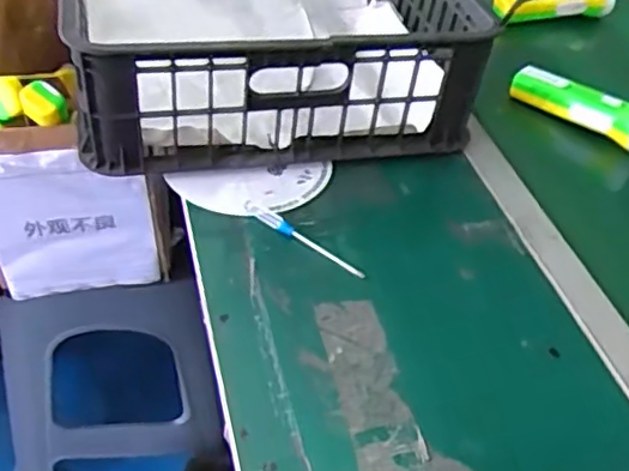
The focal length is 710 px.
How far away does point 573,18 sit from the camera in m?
1.059

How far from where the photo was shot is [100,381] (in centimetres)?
146.8

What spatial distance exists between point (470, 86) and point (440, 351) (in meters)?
0.291

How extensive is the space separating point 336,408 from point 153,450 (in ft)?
2.374

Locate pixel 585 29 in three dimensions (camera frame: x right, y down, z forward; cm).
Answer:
(40.4, -30.7, 107.2)

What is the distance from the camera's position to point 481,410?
1.739 feet

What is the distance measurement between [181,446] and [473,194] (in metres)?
0.680

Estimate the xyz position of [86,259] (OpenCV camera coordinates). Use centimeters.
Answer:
(-27.3, 2.9, 85.1)

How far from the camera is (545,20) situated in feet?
3.515

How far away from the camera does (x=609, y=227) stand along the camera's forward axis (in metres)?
1.170

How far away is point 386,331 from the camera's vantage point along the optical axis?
573 millimetres

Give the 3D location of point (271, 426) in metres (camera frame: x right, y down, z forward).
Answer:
(-0.030, 0.134, 0.498)

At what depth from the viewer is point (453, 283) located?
62.1 cm

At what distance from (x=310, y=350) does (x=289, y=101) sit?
0.241 m

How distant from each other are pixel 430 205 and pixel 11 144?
43.0 centimetres

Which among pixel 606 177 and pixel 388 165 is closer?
pixel 388 165

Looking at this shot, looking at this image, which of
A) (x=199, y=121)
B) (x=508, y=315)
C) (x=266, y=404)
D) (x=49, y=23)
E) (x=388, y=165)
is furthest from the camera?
(x=49, y=23)

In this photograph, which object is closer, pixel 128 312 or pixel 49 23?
pixel 128 312

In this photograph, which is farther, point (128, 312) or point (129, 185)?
point (128, 312)

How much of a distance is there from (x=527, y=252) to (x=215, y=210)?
292 millimetres

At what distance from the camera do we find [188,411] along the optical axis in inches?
43.56

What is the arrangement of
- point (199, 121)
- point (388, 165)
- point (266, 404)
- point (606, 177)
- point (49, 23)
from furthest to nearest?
point (49, 23), point (606, 177), point (388, 165), point (199, 121), point (266, 404)

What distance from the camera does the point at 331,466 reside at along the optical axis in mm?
480
